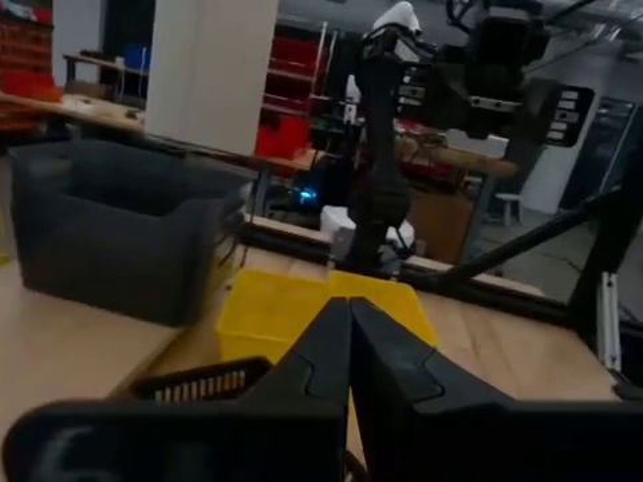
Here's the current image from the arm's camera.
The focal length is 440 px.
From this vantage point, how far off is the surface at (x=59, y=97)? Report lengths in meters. I'd estimate 2.395 meters.
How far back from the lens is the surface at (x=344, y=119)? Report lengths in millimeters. That's 2737 millimeters.
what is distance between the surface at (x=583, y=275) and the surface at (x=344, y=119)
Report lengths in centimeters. ~220.7 centimeters
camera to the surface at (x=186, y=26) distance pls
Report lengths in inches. The depth is 21.4 inches.
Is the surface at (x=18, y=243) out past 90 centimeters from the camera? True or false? false
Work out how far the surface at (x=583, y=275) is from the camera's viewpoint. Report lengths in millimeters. Its depth is about 706 millimeters.
